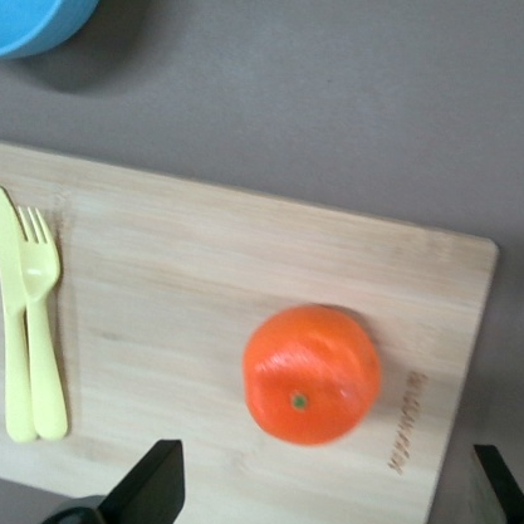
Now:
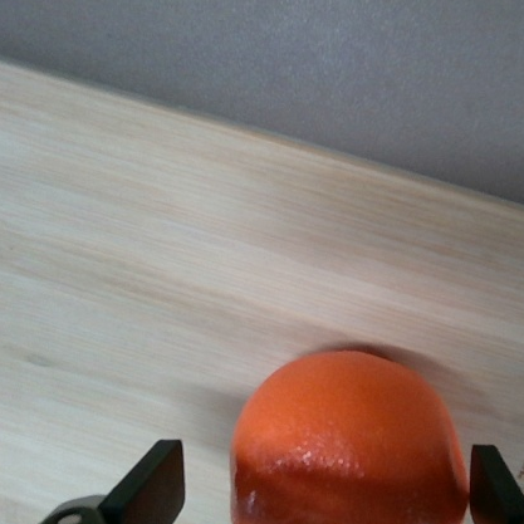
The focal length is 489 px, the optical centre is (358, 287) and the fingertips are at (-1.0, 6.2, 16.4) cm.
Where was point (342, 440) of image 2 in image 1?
[301, 345]
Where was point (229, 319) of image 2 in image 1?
[225, 298]
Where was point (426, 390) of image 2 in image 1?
[343, 320]
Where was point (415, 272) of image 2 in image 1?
[328, 259]
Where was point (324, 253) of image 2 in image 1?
[277, 253]
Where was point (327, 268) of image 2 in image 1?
[279, 262]
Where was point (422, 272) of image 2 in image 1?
[332, 259]
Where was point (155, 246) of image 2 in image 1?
[180, 258]
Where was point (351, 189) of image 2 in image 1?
[288, 215]
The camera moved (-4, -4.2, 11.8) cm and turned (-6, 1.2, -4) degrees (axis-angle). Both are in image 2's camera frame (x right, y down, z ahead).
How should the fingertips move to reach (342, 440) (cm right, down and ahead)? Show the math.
Match in image 1: (301, 345)
Lens distortion: small
Without the rotation = (301, 345) rotated by (6, -1.2, 4) degrees = (289, 289)
Shift in y = 289 - 440 = -151 px
Pixels from centre = 289 - 287 = 2 px
Depth = (focal length * move down - pixels from centre * move ahead) / shift = (489 * (-4.2) - 2 * 11.8) / (-151) = (-2053.8 - 23.6) / (-151) = -2077.4 / (-151) = 13.8 cm
Right of the camera = (x - centre x) * depth / focal length = (342 - 358) * 13.8 / 489 = -0.5 cm
Down from the camera = (y - centre y) * depth / focal length = (440 - 287) * 13.8 / 489 = 4.3 cm
From the fingertips = (right, down, depth) - fingertips = (-0.5, 4.3, 13.8) - (-1.0, 6.2, 16.4) = (0.5, -1.9, -2.6) cm
Between the fingers? no
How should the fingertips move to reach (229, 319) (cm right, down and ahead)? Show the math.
Match in image 1: (225, 298)
Lens distortion: small
Without the rotation = (225, 298) rotated by (6, -1.2, 4) degrees = (215, 237)
Shift in y = 237 - 319 = -82 px
Pixels from centre = 237 - 287 = -50 px
Depth = (focal length * move down - pixels from centre * move ahead) / shift = (489 * (-4.2) - (-50) * 11.8) / (-82) = (-2053.8 - (-590)) / (-82) = -1463.8 / (-82) = 17.9 cm
Right of the camera = (x - centre x) * depth / focal length = (229 - 358) * 17.9 / 489 = -4.7 cm
Down from the camera = (y - centre y) * depth / focal length = (319 - 287) * 17.9 / 489 = 1.2 cm
From the fingertips = (right, down, depth) - fingertips = (-4.7, 1.2, 17.9) - (-1.0, 6.2, 16.4) = (-3.7, -5.0, 1.5) cm
Between the fingers? no
